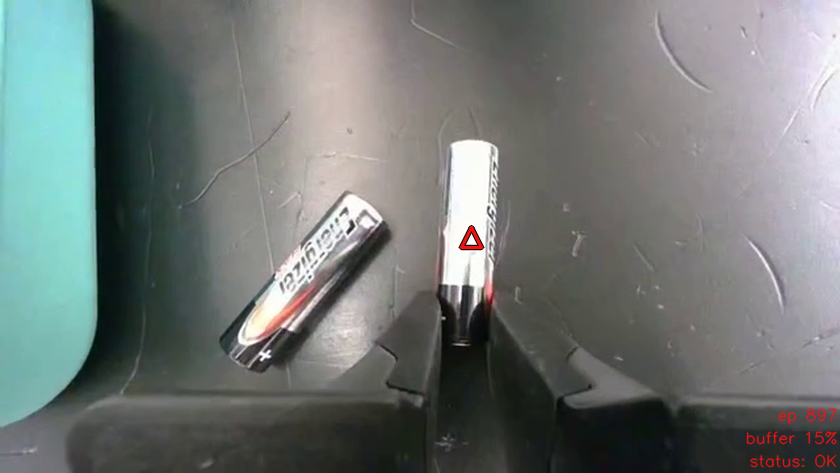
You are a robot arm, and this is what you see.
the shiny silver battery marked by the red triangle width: 1.3cm
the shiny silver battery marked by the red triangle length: 5.1cm
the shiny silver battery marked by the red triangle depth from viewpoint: 10.1cm
